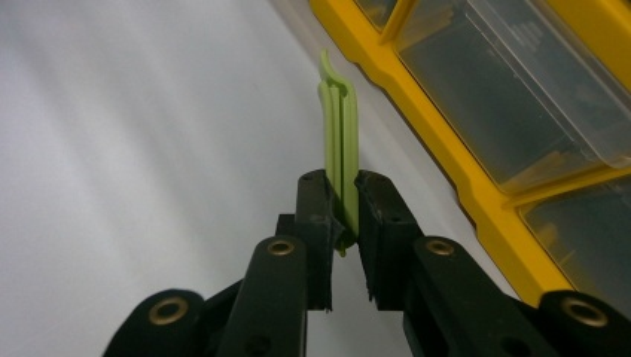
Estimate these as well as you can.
Please tell me how long the light green plastic strip is. Answer: 0.042 m
Quick one: depth of the light green plastic strip? Answer: 0.086 m
